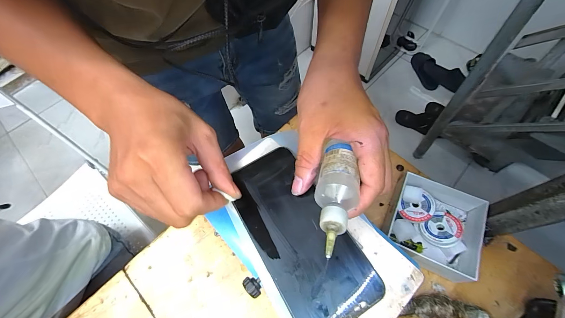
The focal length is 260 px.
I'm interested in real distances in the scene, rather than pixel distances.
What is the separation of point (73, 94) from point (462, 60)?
68.12 inches

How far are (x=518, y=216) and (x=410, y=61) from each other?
1393 mm

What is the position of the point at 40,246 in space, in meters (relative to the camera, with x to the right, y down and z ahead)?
(-0.392, 0.141, 0.416)

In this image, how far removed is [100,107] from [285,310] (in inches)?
8.87

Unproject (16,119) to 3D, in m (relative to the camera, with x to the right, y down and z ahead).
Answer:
(-1.372, -0.205, 1.329)

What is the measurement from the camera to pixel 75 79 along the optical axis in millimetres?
217

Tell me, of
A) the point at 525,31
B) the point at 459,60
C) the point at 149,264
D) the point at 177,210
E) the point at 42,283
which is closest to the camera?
the point at 177,210

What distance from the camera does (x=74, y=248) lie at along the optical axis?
459 mm

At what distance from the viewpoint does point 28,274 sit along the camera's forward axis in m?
0.38

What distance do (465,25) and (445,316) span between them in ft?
5.20

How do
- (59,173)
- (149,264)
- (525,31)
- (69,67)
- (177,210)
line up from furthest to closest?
1. (59,173)
2. (525,31)
3. (149,264)
4. (69,67)
5. (177,210)

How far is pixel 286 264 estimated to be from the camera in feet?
0.70

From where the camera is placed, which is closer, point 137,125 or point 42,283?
point 137,125

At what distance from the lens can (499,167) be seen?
1.07 m

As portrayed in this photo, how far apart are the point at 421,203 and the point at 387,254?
168 millimetres

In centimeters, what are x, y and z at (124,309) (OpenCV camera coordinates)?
(-20.0, 19.0, 32.6)

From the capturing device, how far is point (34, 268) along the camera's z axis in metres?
0.39

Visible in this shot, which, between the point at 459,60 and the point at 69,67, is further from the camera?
the point at 459,60

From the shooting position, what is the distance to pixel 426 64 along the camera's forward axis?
4.480ft

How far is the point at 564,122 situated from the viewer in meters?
0.76

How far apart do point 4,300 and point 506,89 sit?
1.19 metres

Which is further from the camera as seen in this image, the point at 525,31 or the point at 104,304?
the point at 525,31

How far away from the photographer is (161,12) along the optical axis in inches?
10.43
